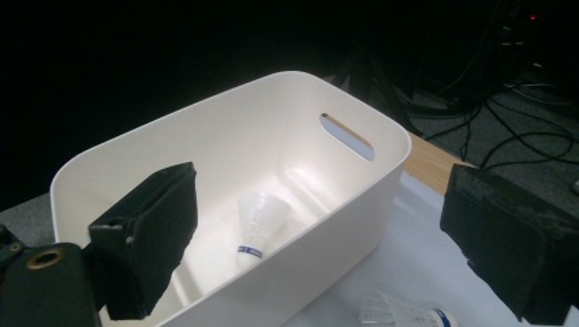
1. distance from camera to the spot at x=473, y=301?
Estimated at 28.1cm.
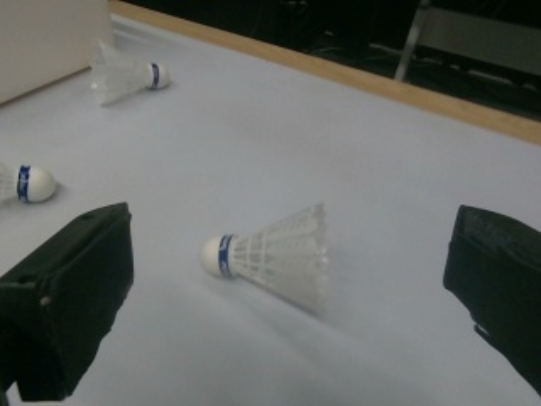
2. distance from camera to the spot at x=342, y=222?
Estimated at 28.8cm.
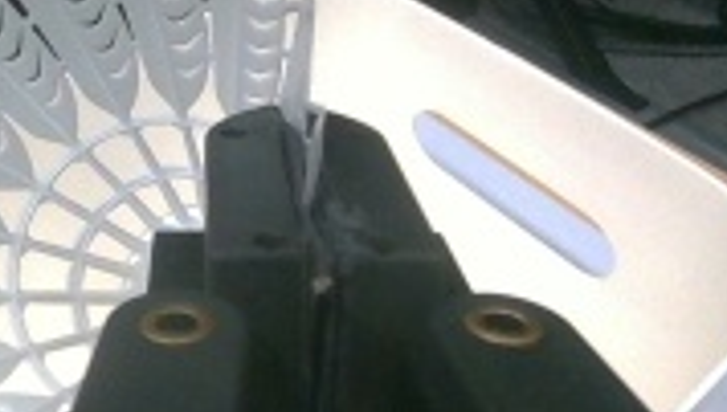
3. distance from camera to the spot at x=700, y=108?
Estimated at 144.6cm.
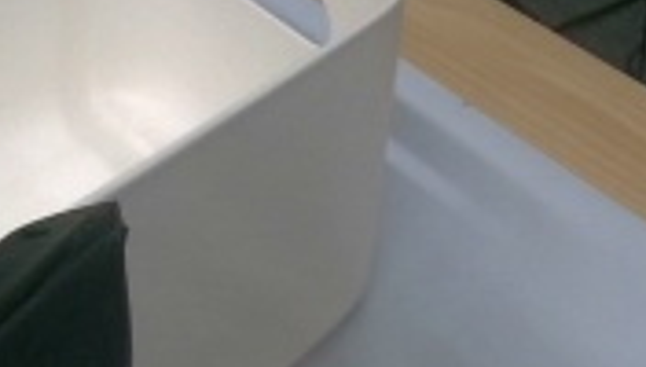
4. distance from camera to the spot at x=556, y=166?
Estimated at 34.8cm.
